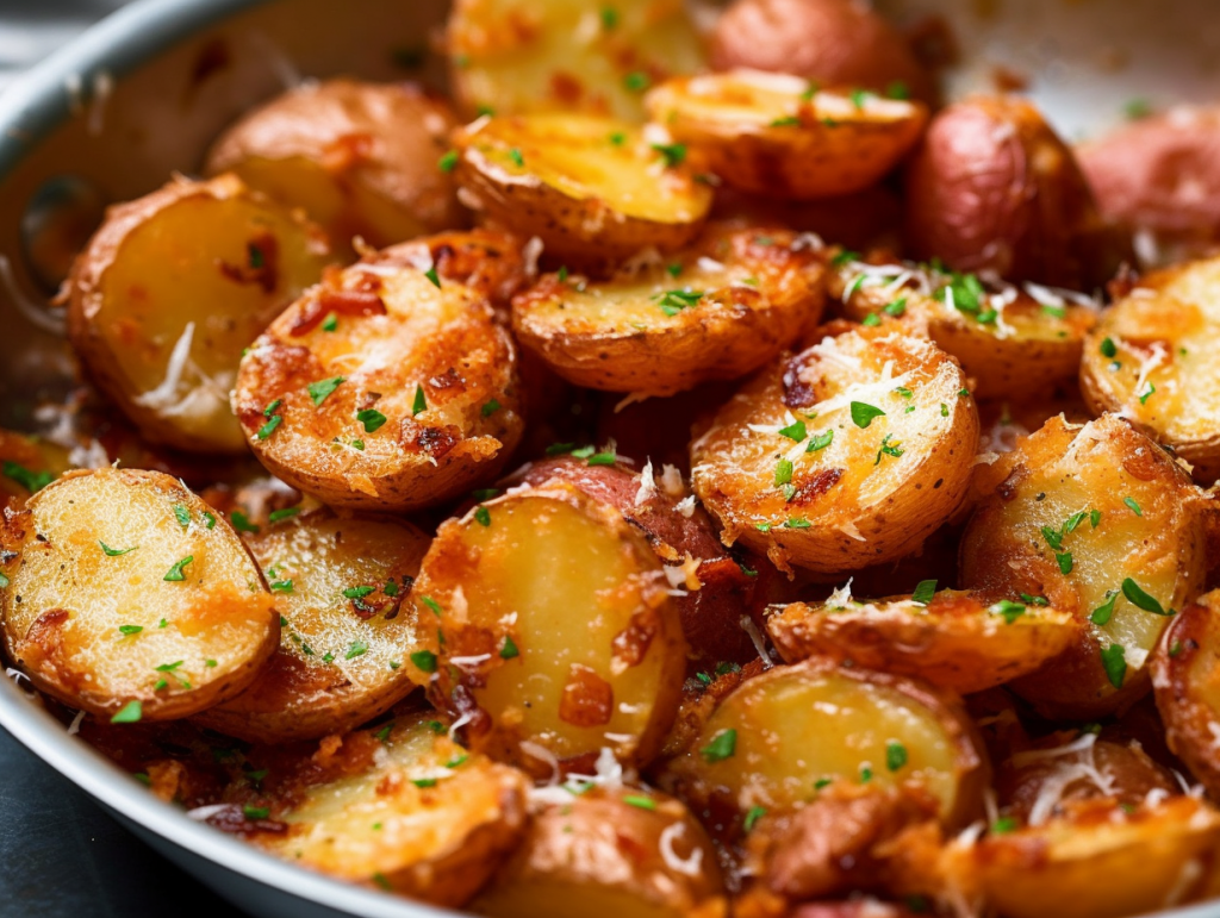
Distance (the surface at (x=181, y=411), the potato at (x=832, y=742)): 0.154 meters
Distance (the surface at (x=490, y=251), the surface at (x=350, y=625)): 0.082 meters
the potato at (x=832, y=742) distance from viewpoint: 0.302 meters
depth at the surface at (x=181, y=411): 0.383 meters
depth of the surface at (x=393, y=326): 0.355 meters
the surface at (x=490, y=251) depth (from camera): 0.374 meters
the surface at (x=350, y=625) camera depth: 0.336 meters
